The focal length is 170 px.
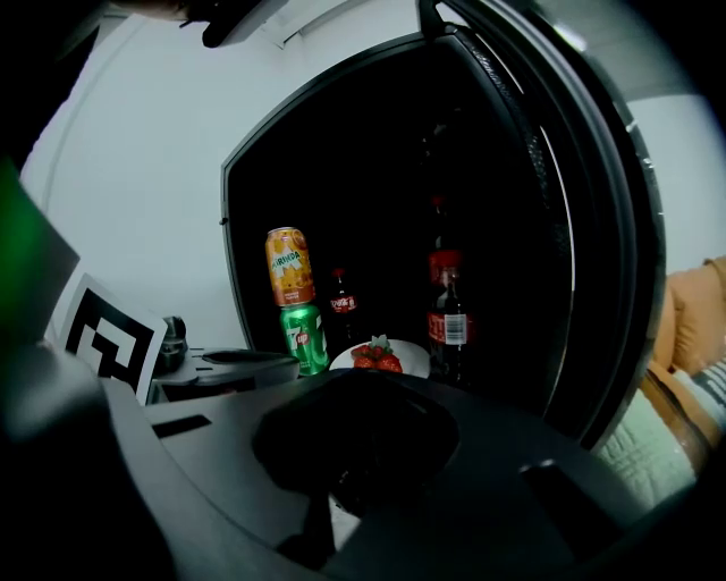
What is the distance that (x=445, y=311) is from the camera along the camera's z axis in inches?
6.20

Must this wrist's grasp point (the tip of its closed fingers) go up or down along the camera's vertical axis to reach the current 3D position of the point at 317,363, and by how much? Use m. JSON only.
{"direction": "down", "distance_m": 0.062}

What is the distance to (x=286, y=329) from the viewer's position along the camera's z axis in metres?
0.23

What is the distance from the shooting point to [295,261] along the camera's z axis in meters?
0.22

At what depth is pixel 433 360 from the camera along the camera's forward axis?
17.8 cm

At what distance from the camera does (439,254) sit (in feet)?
0.55

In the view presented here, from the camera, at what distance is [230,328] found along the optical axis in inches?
15.23

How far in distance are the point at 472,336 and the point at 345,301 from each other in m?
0.25

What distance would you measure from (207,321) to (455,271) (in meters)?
0.61

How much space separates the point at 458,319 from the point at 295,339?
209mm

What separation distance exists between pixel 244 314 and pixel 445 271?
269 mm

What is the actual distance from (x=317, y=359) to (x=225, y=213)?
26.2 cm

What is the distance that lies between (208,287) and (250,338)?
12.80 inches

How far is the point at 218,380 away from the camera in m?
0.08

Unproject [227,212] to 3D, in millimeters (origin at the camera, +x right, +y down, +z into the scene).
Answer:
(-201, -111, 203)

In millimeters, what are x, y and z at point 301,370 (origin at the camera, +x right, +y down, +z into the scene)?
(-95, 127, 241)

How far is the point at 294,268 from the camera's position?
0.731 feet

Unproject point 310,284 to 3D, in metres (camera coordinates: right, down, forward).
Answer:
(-0.076, -0.005, 0.241)

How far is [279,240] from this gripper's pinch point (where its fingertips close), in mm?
193

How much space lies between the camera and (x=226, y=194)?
0.657 ft

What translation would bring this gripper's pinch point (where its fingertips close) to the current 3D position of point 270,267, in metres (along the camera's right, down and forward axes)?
(-0.123, -0.082, 0.117)
